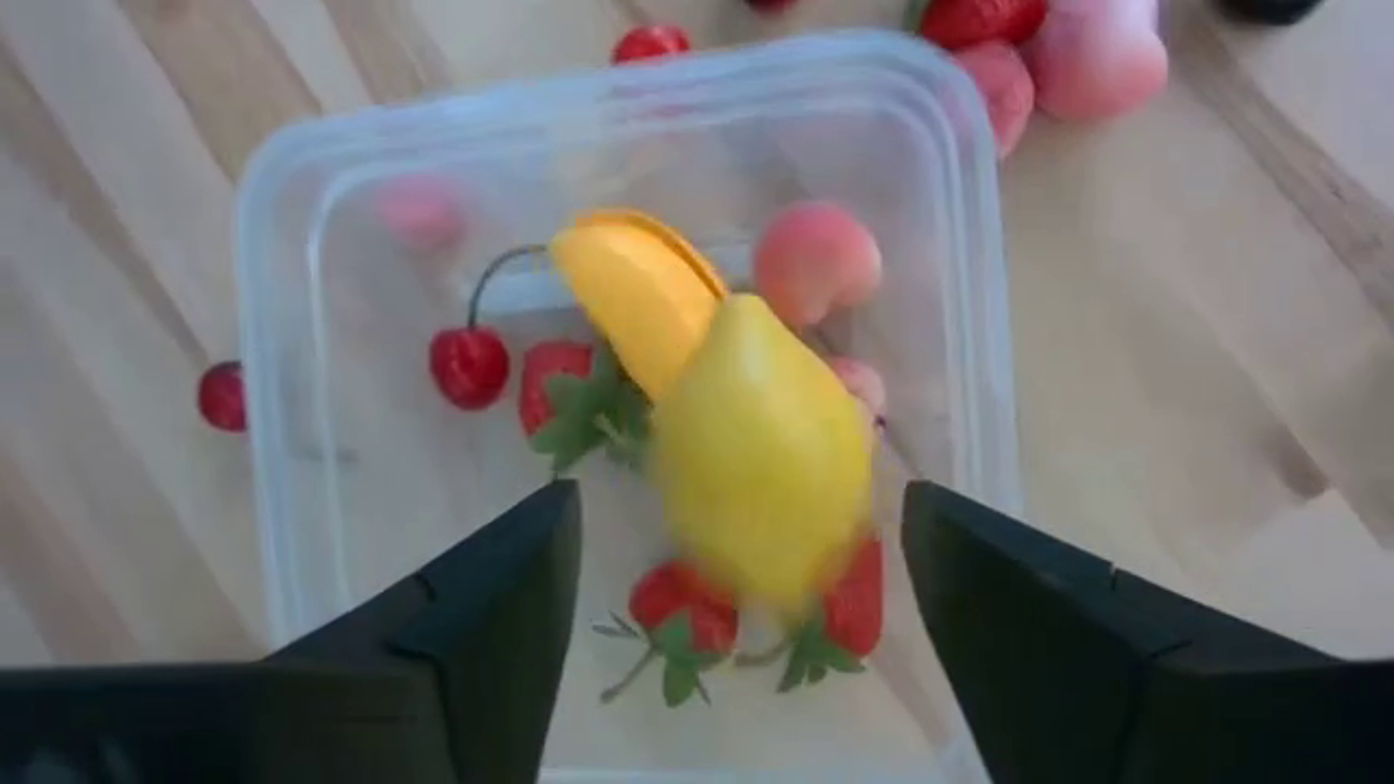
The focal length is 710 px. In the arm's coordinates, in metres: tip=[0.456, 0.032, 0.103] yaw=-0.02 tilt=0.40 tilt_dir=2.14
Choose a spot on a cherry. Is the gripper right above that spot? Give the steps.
Cherry: at (221, 384)
Where the gripper would land: (778, 492)
Gap right in the picture ~ -0.186 m
Gap up in the picture ~ 0.016 m
Picture right, in the arm's axes = (cos(yaw), sin(yaw)) = (cos(-0.02), sin(-0.02)) = (1.000, -0.020)
Picture up, in the arm's axes = (-sin(yaw), cos(yaw)) = (0.020, 1.000)
Move = gap right * picture right + gap up * picture up = -0.186 * (1.000, -0.020) + 0.016 * (0.020, 1.000) = (-0.186, 0.020) m
Goal = tip + move = (0.456, 0.032) + (-0.186, 0.020) = (0.270, 0.052) m
Distance to move = sqrt((-0.186)**2 + 0.020**2) = 0.187 m
Lined up (within 0.02 m)? 0.187 >= 0.02, so no
